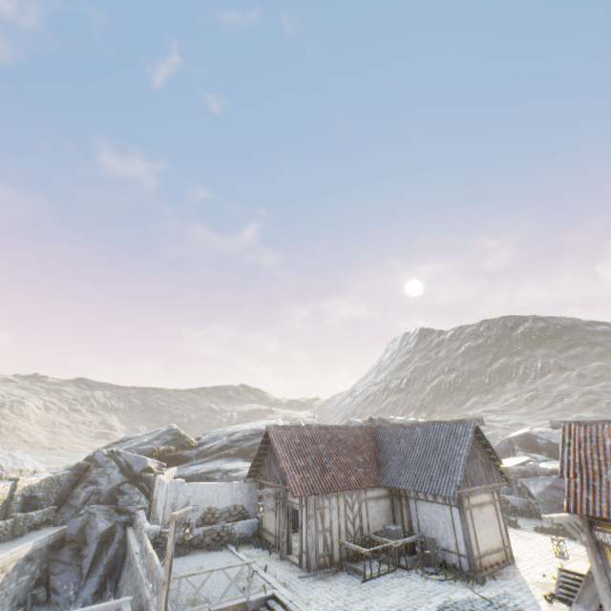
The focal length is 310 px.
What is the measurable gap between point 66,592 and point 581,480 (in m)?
26.7

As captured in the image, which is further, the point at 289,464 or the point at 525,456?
the point at 525,456

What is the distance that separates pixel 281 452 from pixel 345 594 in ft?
19.9

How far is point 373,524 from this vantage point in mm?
15375

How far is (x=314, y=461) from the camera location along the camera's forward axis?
16.0m

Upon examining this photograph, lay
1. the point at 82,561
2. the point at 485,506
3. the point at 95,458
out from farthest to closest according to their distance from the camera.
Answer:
the point at 95,458 → the point at 82,561 → the point at 485,506

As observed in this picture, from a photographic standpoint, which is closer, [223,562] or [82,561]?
[223,562]

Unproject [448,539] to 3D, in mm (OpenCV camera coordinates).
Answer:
(6380, 10477, 13656)

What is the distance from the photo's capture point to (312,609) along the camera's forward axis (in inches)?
412

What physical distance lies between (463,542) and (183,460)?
85.6 feet

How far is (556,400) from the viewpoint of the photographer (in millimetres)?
63219

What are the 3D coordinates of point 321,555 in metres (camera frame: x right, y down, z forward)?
(0.70, 11.04, 13.51)

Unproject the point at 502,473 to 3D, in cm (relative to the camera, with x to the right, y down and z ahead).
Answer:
(997, 847, 1545)

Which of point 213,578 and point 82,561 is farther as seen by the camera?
point 82,561

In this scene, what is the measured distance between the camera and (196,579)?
1285 centimetres

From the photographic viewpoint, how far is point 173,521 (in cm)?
1077

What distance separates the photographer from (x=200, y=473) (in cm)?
2548

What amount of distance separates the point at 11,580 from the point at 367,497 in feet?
62.6

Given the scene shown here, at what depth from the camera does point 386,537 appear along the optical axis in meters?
14.3

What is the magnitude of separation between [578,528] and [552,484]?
1381cm

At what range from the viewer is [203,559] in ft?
48.6

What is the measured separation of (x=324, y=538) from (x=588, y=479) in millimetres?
10568

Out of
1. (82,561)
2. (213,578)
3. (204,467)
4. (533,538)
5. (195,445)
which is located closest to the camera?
(213,578)
